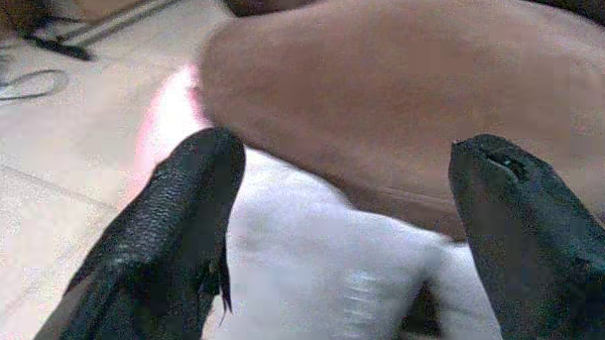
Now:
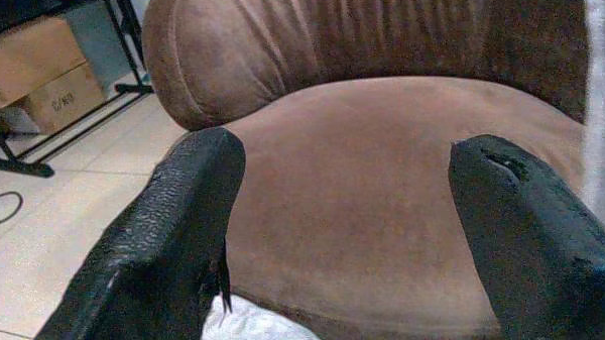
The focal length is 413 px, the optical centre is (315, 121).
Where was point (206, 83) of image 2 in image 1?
out of view
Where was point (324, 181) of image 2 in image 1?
[370, 67]
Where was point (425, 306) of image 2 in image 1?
hidden
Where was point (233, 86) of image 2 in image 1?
out of view
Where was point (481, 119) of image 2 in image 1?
[536, 35]
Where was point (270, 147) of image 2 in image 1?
[319, 34]
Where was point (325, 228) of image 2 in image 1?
[367, 107]
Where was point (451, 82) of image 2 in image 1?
[507, 2]
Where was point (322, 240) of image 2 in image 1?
[363, 117]
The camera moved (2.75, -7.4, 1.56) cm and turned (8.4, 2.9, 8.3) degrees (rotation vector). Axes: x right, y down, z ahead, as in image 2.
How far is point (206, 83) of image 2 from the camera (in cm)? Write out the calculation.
Match in image 1: out of view, so can't triangulate
Depth ≈ 73.7 cm
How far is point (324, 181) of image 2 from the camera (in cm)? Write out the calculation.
Match in image 1: (370, 67)
Lens distortion: small
With the camera's turn undone = (370, 67) rotated by (-8.4, -2.9, -8.3) degrees = (345, 122)
Shift in y = 122 - 181 = -59 px
Pixels from centre = 122 - 121 = 1 px
Depth = (focal length * move down - pixels from centre * move ahead) / shift = (413 * (-7.4) - 1 * 1.56) / (-59) = (-3056.2 - 1.56) / (-59) = -3057.76 / (-59) = 51.8 cm
